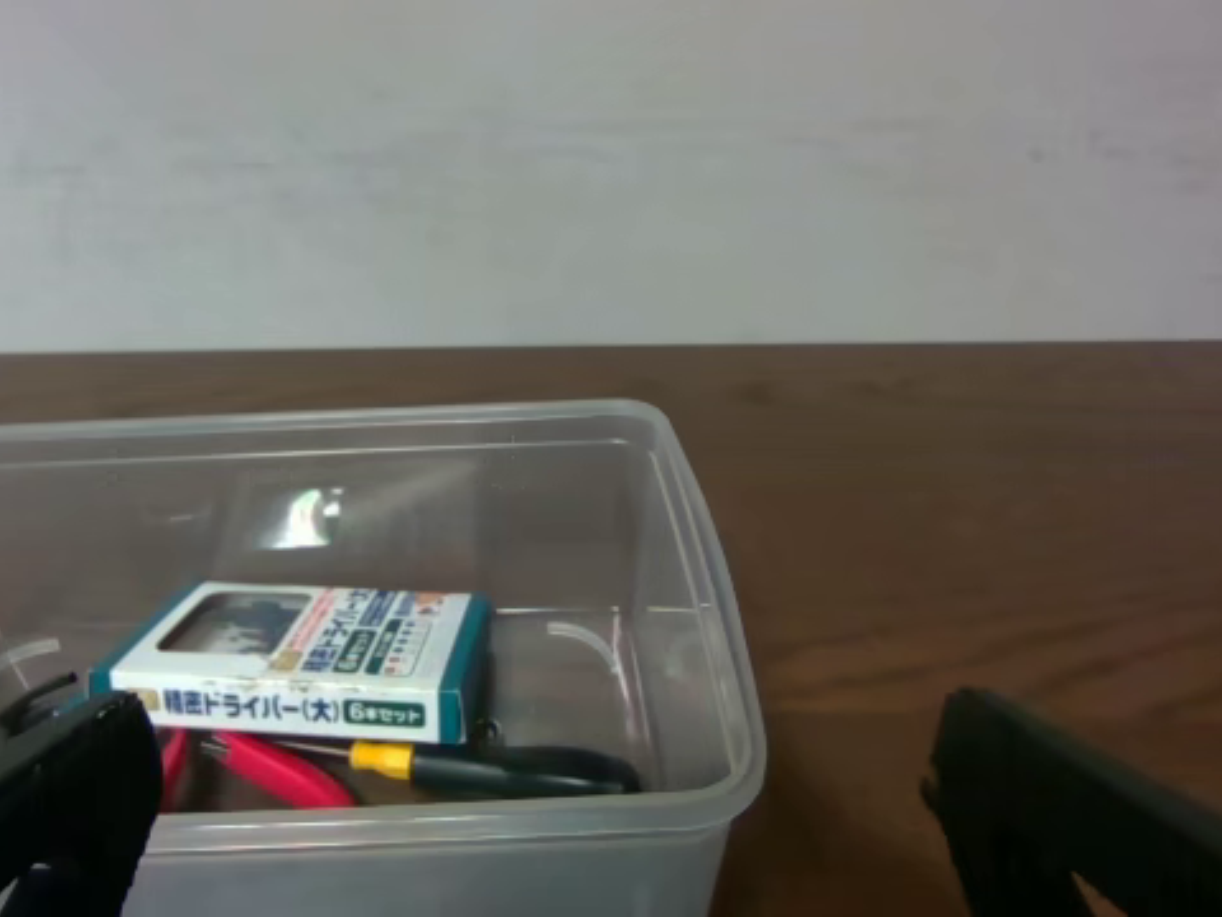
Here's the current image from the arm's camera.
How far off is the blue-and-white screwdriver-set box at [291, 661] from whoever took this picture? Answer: around 29.4 centimeters
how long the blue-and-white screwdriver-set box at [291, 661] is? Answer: around 13.2 centimeters
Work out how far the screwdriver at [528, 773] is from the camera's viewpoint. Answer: around 27.5 centimeters
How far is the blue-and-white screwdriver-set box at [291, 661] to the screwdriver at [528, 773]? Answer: around 9.2 centimeters
